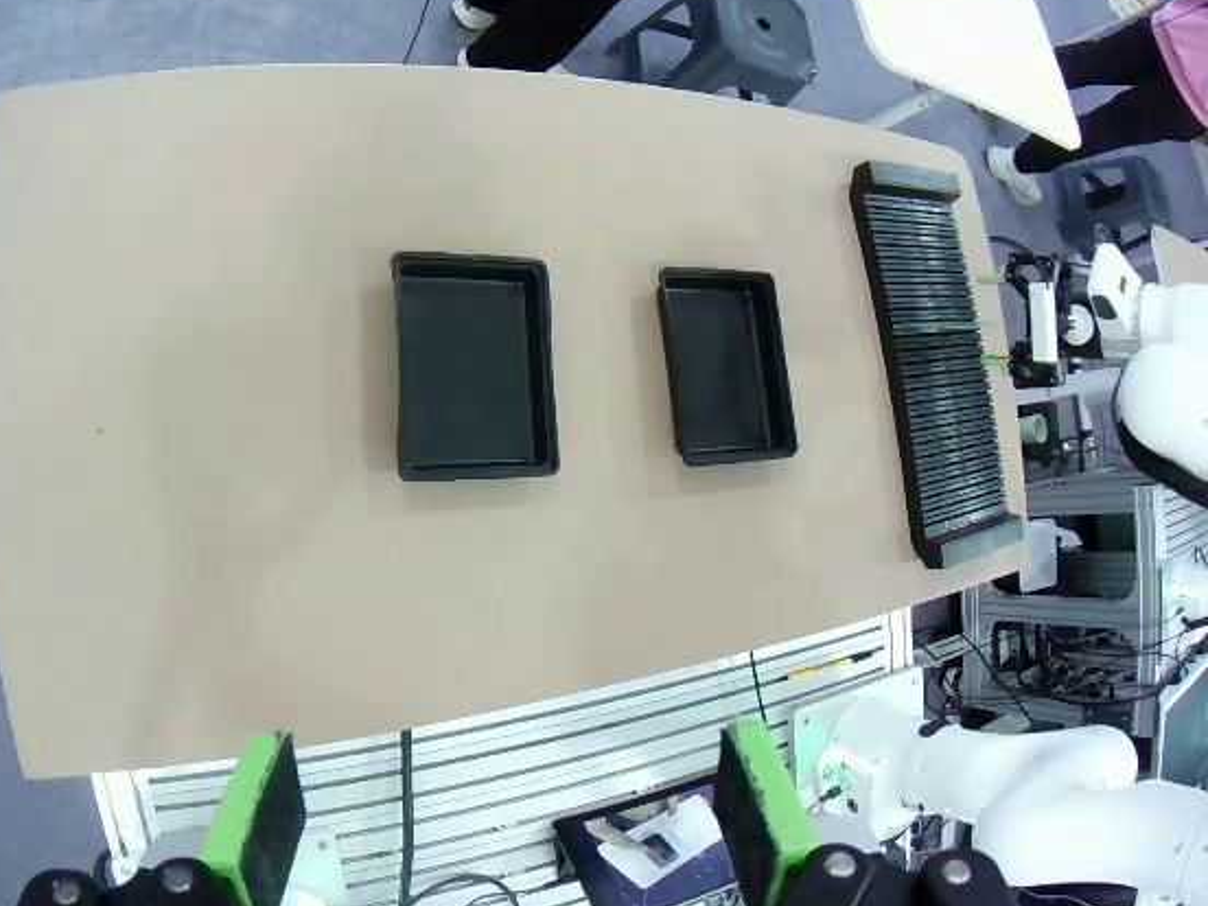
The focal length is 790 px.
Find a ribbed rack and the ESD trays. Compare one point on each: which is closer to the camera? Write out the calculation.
Ribbed rack: at (935, 362), depth ≈ 84.3 cm
ESD trays: at (478, 366), depth ≈ 67.4 cm
Compare the depths: 67.4 < 84.3
Answer: ESD trays
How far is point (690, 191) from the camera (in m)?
0.754
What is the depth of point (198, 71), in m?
0.590
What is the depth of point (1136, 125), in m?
1.664
